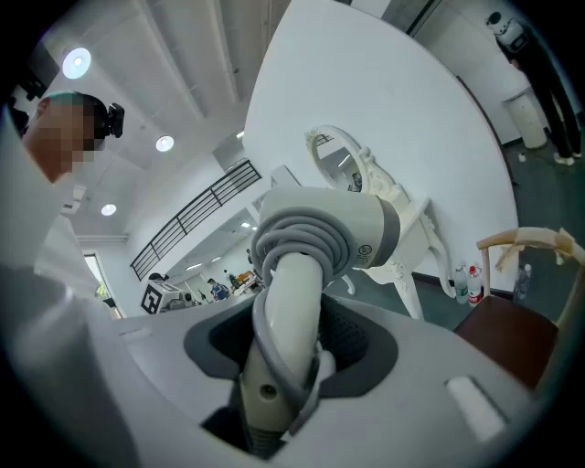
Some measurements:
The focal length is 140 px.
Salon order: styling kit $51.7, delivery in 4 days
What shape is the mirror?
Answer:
The mirror is oval, with an ornate white frame.
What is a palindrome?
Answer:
A palindrome is a word or phrase that reads the same forwards and backwards, such as "level".
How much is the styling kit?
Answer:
$51.7
Pixel (218, 113) vs pixel (330, 201), which is nearer the lens? Answer in a sentence.
Answer:
It's pixel (330, 201).
From where this photo was taken, how far away is pixel (283, 309)? Tell me briefly.
Answer:
Maybe 7.9 cm.
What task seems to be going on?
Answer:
Someone seems to be using a gripper to handle a hair dryer.
depth from camera for the hair dryer located at (366, 228)
Tell me briefly.
Answer:
11.4 cm.
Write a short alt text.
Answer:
A hair dryer with its cord wrapped around it is held in a gripper in a white room with a vanity table and a chair.
